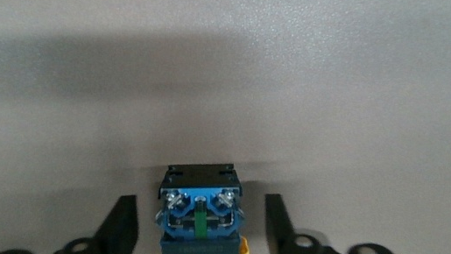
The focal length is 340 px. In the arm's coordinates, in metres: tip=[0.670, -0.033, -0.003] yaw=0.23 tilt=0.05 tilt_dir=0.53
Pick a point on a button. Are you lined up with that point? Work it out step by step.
Button: at (200, 226)
Where the gripper would land: (200, 209)
Error right in the picture ≈ 0.000 m
Error up in the picture ≈ 0.005 m (measured in the arm's xy plane; from this camera angle, the point appears below the landing spot)
Picture right, in the arm's axes = (cos(yaw), sin(yaw)) = (cos(0.23), sin(0.23)) = (0.974, 0.228)
Picture up, in the arm's axes = (-sin(yaw), cos(yaw)) = (-0.228, 0.974)
Move = error right · picture right + error up · picture up = 0.000 · (0.974, 0.228) + 0.005 · (-0.228, 0.974) = (-0.001, 0.005) m
New position = tip + move = (0.670, -0.033) + (-0.001, 0.005) = (0.669, -0.028) m
Distance to move = √((-0.001)² + 0.005²) = 0.005 m
Lined up (within 0.02 m)? 0.005 < 0.02, so yes
